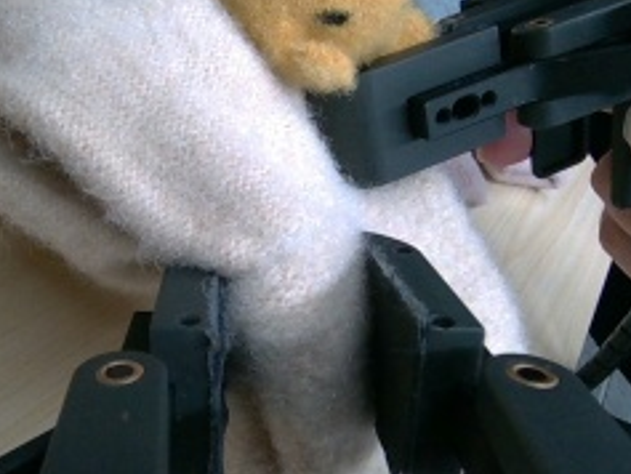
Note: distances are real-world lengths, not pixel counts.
Please determine how far apart the spot at pixel [115, 206] and the spot at pixel [41, 193] are. -> Roughly 1.5 cm
Please determine how far apart the spot at pixel [387, 9] and the spot at pixel [390, 368] are. -> Roughly 6.3 cm
Please determine how far apart the spot at pixel [302, 113] and the spot at pixel [520, 398] are. -> Roughly 5.3 cm
If I'm looking through this camera, how far away is the spot at pixel [379, 288]? -> Roughly 9.2 cm
Which is the closer of the two, the spot at pixel [387, 9] or the spot at pixel [520, 398]? -> The spot at pixel [520, 398]
How far off is the spot at pixel [390, 368] from whoever took this picture? -> Roughly 8.6 cm
How much distance separates the camera from the spot at pixel [115, 206]? -> Roughly 8.3 cm
